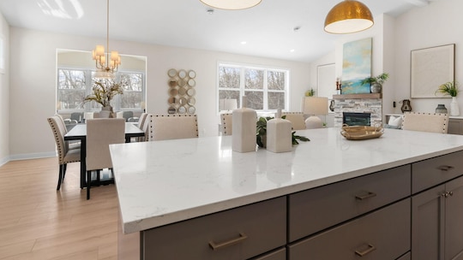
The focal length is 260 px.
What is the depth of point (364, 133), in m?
1.85
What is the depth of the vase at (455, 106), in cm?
517.6
